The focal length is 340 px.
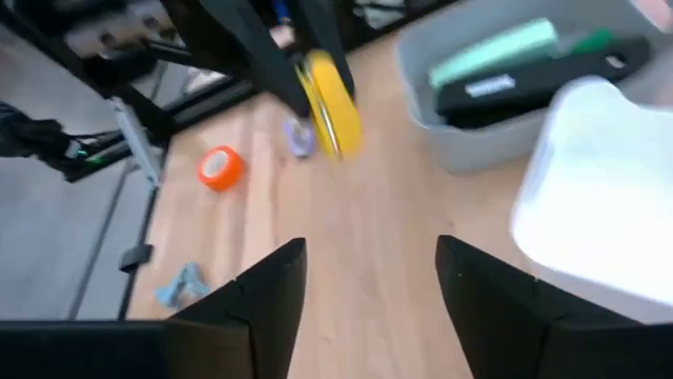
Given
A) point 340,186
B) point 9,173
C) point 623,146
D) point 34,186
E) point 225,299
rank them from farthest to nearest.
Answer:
point 9,173 > point 34,186 > point 340,186 > point 623,146 > point 225,299

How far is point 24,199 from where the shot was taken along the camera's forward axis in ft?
9.87

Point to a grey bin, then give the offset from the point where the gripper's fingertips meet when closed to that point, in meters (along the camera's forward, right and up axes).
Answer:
(462, 137), offset (0.165, 0.089, 0.062)

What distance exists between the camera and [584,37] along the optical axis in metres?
0.29

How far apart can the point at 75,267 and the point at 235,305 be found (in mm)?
2740

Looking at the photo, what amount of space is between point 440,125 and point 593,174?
13.4cm

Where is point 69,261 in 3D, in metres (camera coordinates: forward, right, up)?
(2.236, -1.792, -0.465)

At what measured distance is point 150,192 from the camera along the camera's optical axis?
1.815 feet

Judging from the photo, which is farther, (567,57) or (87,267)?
(87,267)

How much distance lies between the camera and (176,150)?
585 millimetres

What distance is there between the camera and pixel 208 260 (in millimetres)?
421

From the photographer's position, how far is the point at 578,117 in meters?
0.23

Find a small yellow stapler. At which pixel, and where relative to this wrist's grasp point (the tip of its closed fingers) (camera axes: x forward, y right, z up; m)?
[331, 105], offset (0.022, -0.013, 0.052)

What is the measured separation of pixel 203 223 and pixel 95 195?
2.64 metres

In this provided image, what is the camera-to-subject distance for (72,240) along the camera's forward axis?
92.84 inches

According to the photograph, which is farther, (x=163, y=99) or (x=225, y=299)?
(x=163, y=99)

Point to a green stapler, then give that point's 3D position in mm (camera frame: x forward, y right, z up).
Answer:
(494, 53), at (315, 146, 129)

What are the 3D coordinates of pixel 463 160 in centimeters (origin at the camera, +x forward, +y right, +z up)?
(30.7, 11.2, 2.8)

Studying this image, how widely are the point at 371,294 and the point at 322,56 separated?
233 millimetres

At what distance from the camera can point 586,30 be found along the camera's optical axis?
0.979 ft
